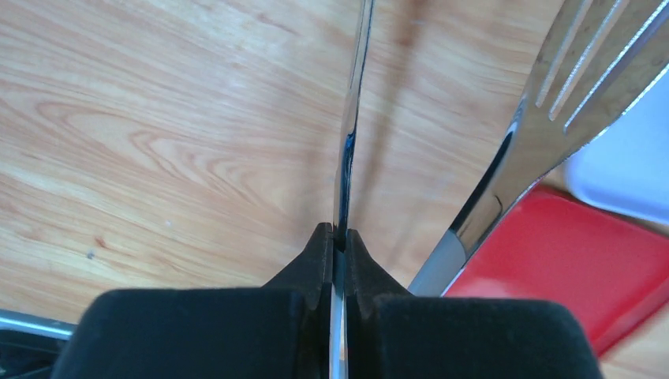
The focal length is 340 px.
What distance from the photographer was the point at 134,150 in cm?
18.0

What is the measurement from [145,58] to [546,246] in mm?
264

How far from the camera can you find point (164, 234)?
0.689ft

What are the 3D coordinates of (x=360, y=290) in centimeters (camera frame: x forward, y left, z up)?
(8.0, -0.5, -2.3)

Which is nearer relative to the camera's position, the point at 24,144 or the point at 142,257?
the point at 24,144

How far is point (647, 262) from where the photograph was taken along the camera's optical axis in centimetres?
24.8

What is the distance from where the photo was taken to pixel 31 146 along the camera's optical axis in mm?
174

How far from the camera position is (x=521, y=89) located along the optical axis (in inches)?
6.94

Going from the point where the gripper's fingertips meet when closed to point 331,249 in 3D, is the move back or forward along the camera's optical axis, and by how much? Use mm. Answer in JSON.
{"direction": "back", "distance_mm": 38}

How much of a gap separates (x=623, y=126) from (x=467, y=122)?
90 millimetres

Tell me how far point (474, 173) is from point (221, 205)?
0.496ft

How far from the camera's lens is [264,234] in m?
0.215

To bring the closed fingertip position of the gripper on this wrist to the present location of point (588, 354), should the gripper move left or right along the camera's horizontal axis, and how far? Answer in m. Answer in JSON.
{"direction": "right", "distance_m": 0.023}

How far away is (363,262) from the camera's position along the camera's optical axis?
0.330 ft

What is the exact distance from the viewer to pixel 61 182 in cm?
18.6

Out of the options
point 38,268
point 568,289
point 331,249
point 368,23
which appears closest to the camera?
point 331,249

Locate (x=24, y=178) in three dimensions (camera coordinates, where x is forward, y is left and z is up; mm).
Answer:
(183, 172, 8)

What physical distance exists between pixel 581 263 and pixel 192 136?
0.272 meters

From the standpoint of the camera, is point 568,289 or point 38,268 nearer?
point 38,268

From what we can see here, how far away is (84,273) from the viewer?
0.222 metres

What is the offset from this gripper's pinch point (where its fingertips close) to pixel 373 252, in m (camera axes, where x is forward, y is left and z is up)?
(0.080, -0.023, -0.021)

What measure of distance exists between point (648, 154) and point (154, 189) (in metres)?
0.289

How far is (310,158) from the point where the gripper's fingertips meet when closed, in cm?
5.7

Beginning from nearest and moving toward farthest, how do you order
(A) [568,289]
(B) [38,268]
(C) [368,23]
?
(C) [368,23]
(B) [38,268]
(A) [568,289]

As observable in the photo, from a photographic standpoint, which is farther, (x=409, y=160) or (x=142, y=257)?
(x=142, y=257)

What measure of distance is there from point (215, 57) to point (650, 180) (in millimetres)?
262

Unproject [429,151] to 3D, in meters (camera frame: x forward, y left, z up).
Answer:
(0.192, -0.050, 0.023)
